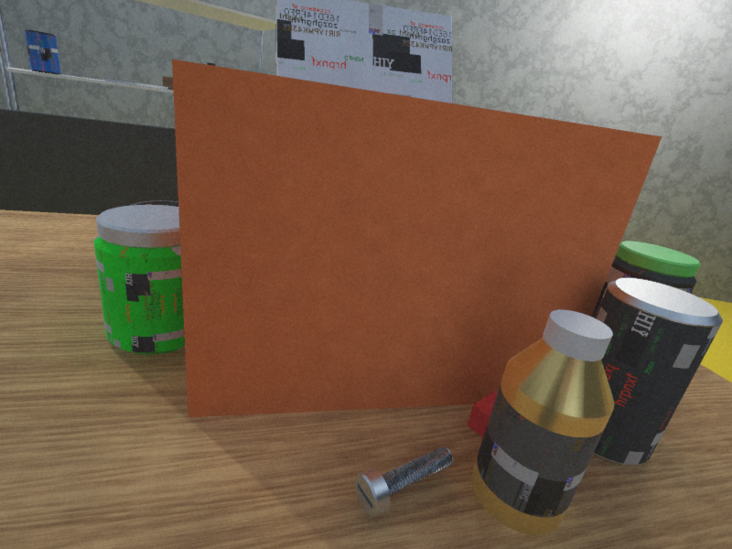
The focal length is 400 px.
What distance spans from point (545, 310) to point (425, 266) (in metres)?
0.11

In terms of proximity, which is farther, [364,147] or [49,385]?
[49,385]

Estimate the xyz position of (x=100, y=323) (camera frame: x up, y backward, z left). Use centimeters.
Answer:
(-4.5, -36.3, 24.2)

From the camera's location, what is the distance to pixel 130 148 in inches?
31.38

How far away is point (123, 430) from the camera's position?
256 mm

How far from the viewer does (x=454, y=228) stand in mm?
259

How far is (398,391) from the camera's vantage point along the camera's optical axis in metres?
0.30

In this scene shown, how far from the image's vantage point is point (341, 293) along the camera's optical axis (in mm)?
261

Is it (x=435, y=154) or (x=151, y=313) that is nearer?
(x=435, y=154)

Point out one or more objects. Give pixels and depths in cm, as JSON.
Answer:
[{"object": "bottle", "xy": [545, 425], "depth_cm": 20.2}, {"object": "bolt", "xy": [391, 482], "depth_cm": 22.8}, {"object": "jar", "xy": [141, 277], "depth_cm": 29.9}, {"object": "can", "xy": [649, 361], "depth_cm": 25.4}]

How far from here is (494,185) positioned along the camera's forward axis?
0.831 ft

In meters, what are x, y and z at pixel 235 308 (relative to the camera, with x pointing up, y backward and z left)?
(-0.022, -0.249, 0.082)

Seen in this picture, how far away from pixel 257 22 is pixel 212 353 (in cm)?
162.7

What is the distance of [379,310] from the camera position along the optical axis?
272 mm

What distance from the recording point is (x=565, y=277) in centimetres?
29.5

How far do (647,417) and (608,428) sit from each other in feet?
0.08

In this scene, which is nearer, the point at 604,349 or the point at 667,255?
the point at 604,349

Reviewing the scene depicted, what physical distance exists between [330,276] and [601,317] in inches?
7.54
